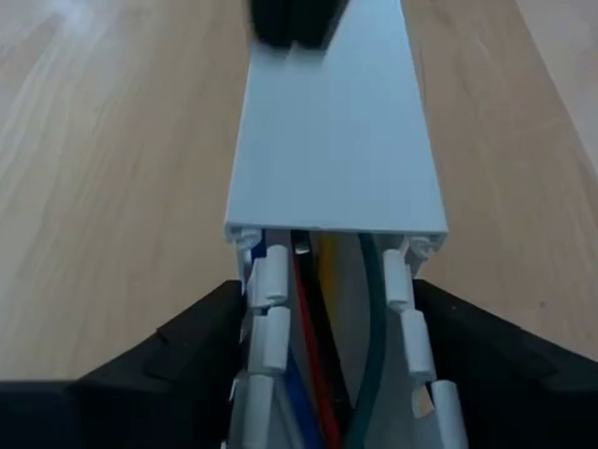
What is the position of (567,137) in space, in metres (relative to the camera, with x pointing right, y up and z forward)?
(0.117, 0.038, 0.177)

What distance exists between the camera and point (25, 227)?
141 millimetres

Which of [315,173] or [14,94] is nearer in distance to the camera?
[315,173]

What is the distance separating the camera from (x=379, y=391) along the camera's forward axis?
0.09 m

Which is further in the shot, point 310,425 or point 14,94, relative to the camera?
point 14,94

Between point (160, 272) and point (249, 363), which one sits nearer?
point (249, 363)

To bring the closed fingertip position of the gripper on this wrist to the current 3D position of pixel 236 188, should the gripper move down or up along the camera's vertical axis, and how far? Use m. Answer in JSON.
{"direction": "up", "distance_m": 0.028}

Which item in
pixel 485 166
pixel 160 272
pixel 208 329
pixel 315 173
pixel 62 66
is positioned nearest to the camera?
pixel 208 329

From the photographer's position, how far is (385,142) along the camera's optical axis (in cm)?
10.2

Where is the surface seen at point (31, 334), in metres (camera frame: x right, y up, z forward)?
(-0.082, -0.034, 0.120)

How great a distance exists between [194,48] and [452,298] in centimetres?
17.6

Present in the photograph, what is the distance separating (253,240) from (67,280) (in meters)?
0.08

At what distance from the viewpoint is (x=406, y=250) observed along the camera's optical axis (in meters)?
0.09

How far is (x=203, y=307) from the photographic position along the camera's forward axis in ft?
0.28

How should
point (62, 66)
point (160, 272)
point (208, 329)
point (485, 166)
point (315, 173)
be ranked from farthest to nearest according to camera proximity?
point (62, 66) > point (485, 166) > point (160, 272) > point (315, 173) > point (208, 329)

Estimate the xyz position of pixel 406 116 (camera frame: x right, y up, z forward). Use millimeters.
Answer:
(29, 29, 108)

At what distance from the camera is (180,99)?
0.18 meters

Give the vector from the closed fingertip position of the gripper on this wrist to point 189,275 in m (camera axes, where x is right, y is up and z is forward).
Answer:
(-0.045, 0.003, 0.024)

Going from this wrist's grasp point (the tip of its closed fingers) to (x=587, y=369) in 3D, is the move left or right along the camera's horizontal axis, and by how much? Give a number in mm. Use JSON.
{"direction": "right", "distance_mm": 36}

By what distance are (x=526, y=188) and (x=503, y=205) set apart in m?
0.01

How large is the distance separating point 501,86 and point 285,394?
0.18 m

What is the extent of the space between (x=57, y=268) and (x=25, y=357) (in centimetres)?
2.9

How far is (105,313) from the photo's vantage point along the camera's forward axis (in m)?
0.12

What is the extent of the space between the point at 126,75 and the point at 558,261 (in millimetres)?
198

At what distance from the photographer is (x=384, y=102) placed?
0.11 m

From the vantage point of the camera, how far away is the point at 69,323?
123mm

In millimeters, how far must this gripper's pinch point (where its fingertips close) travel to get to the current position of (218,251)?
48
